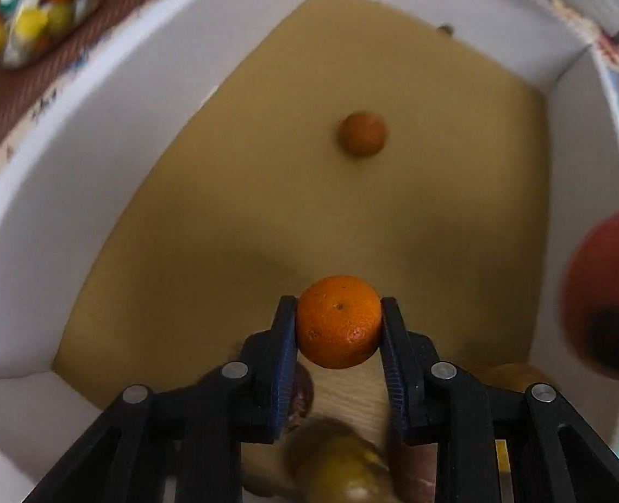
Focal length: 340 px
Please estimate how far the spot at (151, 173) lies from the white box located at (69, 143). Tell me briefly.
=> About 3.4 inches apart.
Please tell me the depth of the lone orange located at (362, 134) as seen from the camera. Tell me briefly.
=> 8.1 inches or so.
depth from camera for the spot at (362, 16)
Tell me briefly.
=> The spot at (362, 16) sits about 10.8 inches away.
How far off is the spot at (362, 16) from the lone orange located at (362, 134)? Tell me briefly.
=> 6.9 inches
